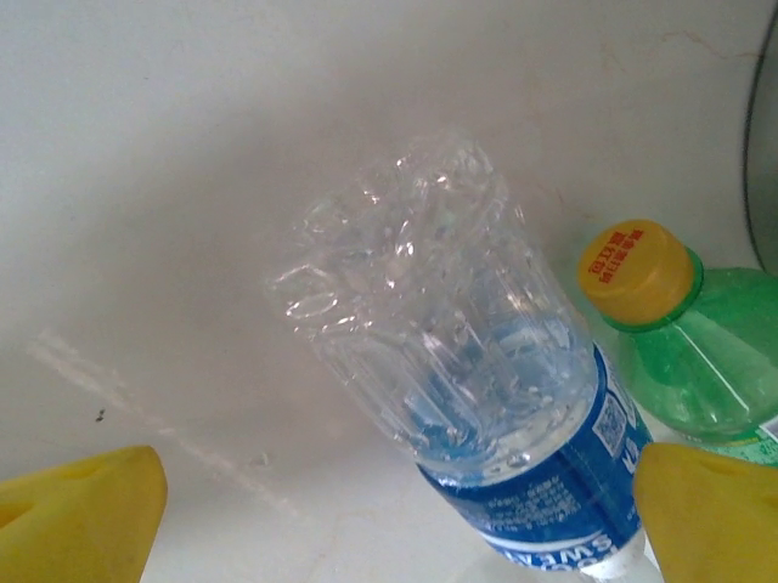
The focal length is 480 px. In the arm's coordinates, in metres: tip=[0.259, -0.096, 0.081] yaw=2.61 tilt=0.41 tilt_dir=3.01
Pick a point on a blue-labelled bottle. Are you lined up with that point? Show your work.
Blue-labelled bottle: pixel (417, 286)
Spot straight below the gripper: (320, 346)
Gap right in the image ≈ 0.031 m
Gap up in the image ≈ 0.018 m
Image right, in the arm's axes = (cos(yaw), sin(yaw)) = (cos(2.61), sin(2.61)) = (-0.862, 0.507)
Image up, in the arm's axes = (-sin(yaw), cos(yaw)) = (-0.507, -0.862)
Move = gap right · image right + gap up · image up = 0.031 · (-0.862, 0.507) + 0.018 · (-0.507, -0.862) = (-0.036, 0.000) m
Target = tip + move = (0.259, -0.096) + (-0.036, 0.000) = (0.223, -0.096) m
Distance to move = √((-0.036)² + 0.000²) = 0.036 m
Lined up (within 0.02 m)? 0.036 ≥ 0.02, so no
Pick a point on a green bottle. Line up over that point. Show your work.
Green bottle: pixel (698, 327)
Spot straight below the gripper: (320, 346)
Gap right in the image ≈ 0.107 m
Gap up in the image ≈ 0.006 m
Image right, in the arm's axes = (cos(yaw), sin(yaw)) = (cos(2.61), sin(2.61)) = (-0.862, 0.507)
Image up, in the arm's axes = (-sin(yaw), cos(yaw)) = (-0.507, -0.862)
Move = gap right · image right + gap up · image up = 0.107 · (-0.862, 0.507) + 0.006 · (-0.507, -0.862) = (-0.095, 0.049) m
Target = tip + move = (0.259, -0.096) + (-0.095, 0.049) = (0.164, -0.047) m
Distance to move = √((-0.095)² + 0.049²) = 0.107 m
Lined up already (within 0.02 m)? 0.107 ≥ 0.02, so no
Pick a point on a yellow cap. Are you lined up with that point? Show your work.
Yellow cap: pixel (636, 270)
Spot straight below the gripper: (320, 346)
Gap right in the image ≈ 0.083 m
Gap up in the image ≈ 0.025 m
Image right, in the arm's axes = (cos(yaw), sin(yaw)) = (cos(2.61), sin(2.61)) = (-0.862, 0.507)
Image up, in the arm's axes = (-sin(yaw), cos(yaw)) = (-0.507, -0.862)
Move = gap right · image right + gap up · image up = 0.083 · (-0.862, 0.507) + 0.025 · (-0.507, -0.862) = (-0.084, 0.021) m
Target = tip + move = (0.259, -0.096) + (-0.084, 0.021) = (0.175, -0.075) m
Distance to move = √((-0.084)² + 0.021²) = 0.087 m
Lined up (within 0.02 m)? 0.087 ≥ 0.02, so no
